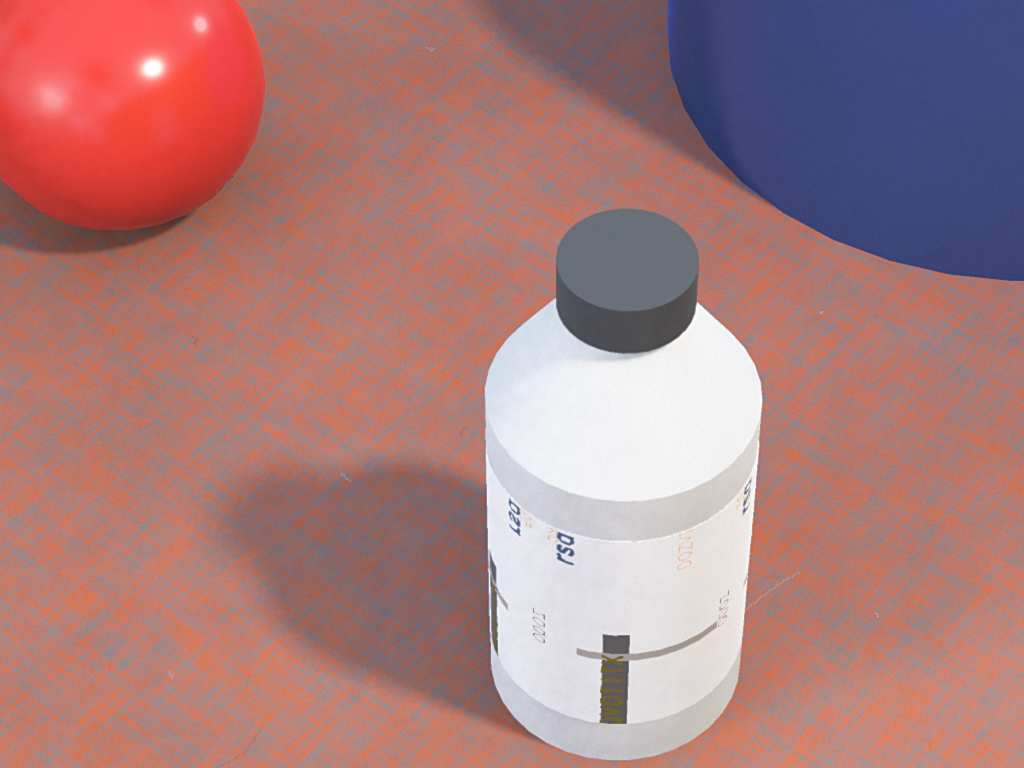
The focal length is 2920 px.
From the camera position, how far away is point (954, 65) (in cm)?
74.3

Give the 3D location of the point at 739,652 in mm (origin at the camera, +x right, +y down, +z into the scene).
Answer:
(55, 64, 700)

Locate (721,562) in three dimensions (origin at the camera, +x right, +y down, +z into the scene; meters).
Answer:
(0.047, 0.040, 0.653)

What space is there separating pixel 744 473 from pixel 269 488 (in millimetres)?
160

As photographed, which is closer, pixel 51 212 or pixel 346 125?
pixel 51 212

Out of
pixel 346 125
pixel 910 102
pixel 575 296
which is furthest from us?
pixel 346 125

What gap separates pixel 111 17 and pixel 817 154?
0.632ft

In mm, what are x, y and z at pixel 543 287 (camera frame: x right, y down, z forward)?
(9, -26, 798)

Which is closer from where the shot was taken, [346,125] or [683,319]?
[683,319]

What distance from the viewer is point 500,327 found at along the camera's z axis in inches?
31.04

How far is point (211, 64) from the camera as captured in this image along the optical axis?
771 mm

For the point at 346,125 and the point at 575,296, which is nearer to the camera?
the point at 575,296

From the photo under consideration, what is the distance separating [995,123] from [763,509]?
0.384ft

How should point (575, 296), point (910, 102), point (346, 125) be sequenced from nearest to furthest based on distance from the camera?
point (575, 296) → point (910, 102) → point (346, 125)

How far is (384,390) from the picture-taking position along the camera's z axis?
774 millimetres

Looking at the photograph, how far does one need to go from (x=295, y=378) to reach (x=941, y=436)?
0.562ft

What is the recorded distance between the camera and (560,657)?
67.0 centimetres

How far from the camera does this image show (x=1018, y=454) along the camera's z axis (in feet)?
2.48

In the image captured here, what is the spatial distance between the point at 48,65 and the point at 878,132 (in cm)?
21.9

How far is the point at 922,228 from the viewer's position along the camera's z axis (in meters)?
0.79

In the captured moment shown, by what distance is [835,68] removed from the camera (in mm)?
763

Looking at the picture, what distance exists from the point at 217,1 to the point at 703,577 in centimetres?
23.1

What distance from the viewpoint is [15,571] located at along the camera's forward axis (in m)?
0.73
